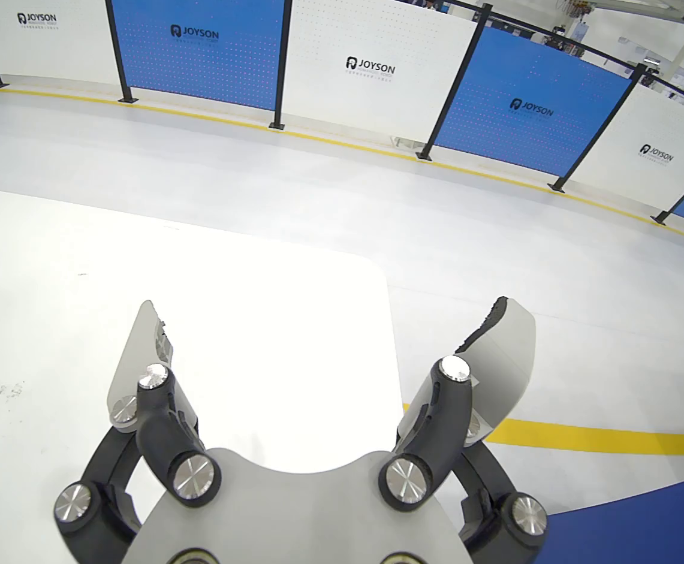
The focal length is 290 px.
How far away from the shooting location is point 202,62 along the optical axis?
2.16 metres

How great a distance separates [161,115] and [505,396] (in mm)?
3047

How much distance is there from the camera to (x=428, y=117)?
2535 mm

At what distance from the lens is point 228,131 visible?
2.29 m

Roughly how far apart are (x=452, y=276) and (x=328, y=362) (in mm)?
1470

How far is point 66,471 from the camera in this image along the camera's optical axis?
21.6cm

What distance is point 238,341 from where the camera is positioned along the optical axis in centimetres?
34.0

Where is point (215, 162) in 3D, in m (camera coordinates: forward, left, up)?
(1.921, 0.908, 0.835)

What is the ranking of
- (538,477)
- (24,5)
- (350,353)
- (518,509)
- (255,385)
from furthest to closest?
(24,5) → (538,477) → (350,353) → (255,385) → (518,509)

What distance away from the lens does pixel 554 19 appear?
131.05 inches

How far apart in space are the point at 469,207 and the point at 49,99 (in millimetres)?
3636

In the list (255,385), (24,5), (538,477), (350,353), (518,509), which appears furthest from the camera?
(24,5)

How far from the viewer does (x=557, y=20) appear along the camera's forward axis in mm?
3330

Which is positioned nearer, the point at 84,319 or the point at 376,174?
the point at 84,319

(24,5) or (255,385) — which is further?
(24,5)

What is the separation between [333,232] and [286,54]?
5.344 ft

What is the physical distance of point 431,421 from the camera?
0.08 metres

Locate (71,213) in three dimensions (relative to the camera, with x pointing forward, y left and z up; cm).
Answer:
(42.0, 45.0, 11.4)

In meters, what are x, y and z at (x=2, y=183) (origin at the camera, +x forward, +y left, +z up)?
(1.314, 1.902, 0.558)

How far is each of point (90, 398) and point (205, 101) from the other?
2929 mm

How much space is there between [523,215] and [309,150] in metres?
1.82

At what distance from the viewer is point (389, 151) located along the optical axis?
273.9 centimetres

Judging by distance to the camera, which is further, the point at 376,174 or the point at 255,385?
the point at 376,174
